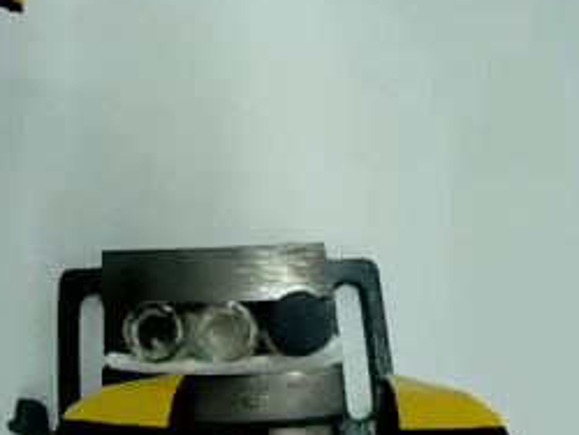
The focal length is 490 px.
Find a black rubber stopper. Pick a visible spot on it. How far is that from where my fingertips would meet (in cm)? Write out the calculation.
Where the fingertips would meet: at (287, 374), depth ~ 12.5 cm
Black rubber stopper: at (299, 322), depth ~ 13.5 cm
Forward = object depth - fingertip depth = 13.5 - 12.5 = 1.0 cm
Right of the fingertips ~ 0.4 cm
Down from the fingertips ~ -1.2 cm
Total distance = sqrt(forward**2 + right**2 + down**2) = sqrt(1.0**2 + 0.4**2 + (-1.2)**2) = 1.6 cm
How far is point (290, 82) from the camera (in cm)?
25.3
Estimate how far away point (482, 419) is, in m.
0.077
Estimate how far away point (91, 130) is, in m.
0.230
